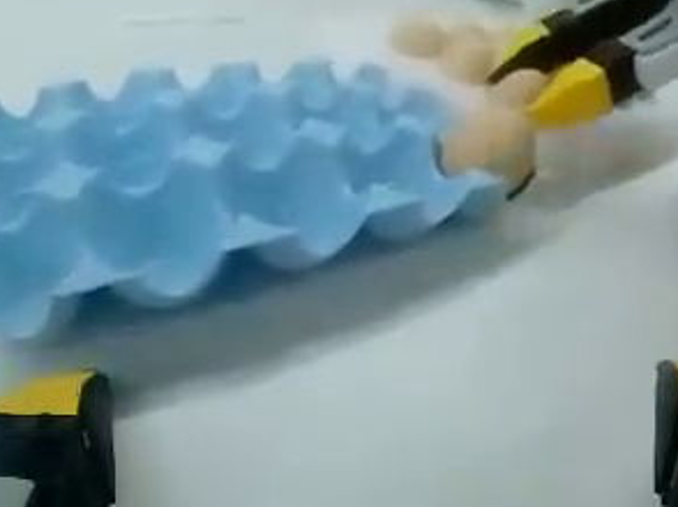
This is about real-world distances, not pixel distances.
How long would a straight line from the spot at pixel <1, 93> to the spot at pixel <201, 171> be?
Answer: 228 millimetres
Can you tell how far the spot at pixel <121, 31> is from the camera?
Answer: 390 millimetres
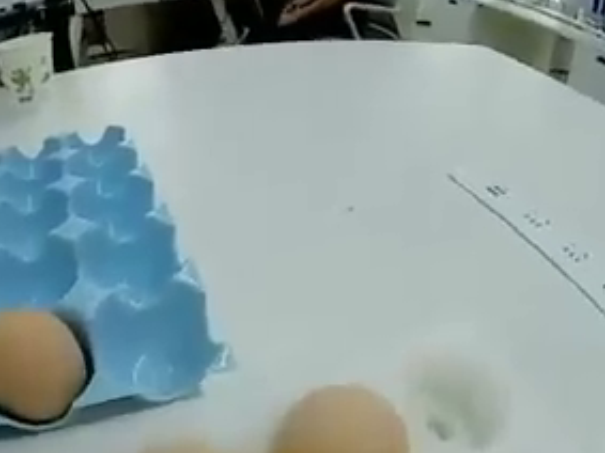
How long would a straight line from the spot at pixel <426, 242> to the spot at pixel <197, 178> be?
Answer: 168 millimetres
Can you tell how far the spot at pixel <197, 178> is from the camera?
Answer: 325 millimetres
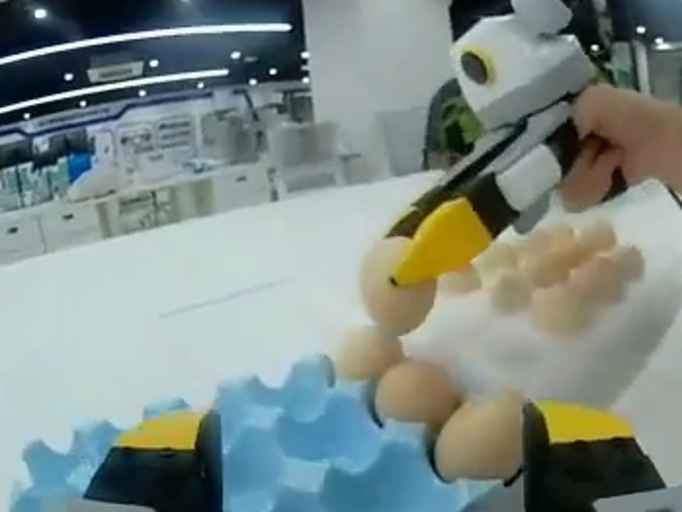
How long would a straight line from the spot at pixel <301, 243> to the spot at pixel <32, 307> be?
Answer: 450 millimetres
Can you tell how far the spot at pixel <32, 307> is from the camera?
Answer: 494 millimetres
